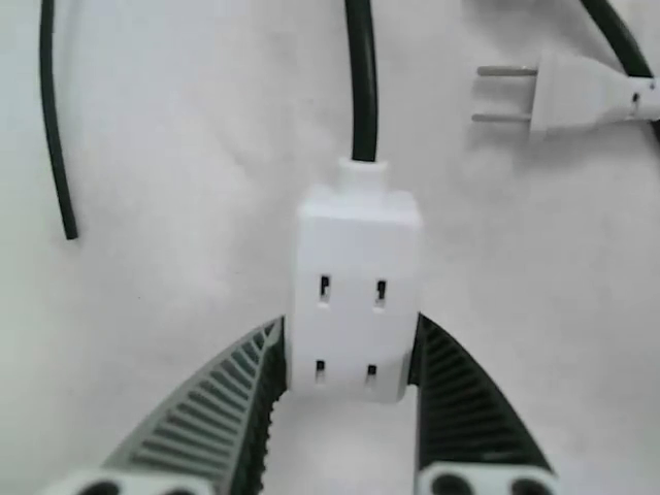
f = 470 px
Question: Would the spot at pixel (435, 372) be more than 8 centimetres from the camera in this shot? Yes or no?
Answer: Yes

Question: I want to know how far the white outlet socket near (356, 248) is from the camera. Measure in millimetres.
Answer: The depth of the white outlet socket near (356, 248) is 100 millimetres.

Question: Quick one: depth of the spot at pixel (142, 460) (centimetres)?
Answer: Relative to the camera, the spot at pixel (142, 460) sits at a depth of 8.2 centimetres.

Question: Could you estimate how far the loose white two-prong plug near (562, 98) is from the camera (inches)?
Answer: The camera is separated from the loose white two-prong plug near (562, 98) by 4.7 inches.

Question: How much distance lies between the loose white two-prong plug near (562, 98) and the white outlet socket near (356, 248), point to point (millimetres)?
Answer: The 3D distance between the loose white two-prong plug near (562, 98) and the white outlet socket near (356, 248) comes to 69 millimetres.

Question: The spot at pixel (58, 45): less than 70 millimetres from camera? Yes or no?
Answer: No

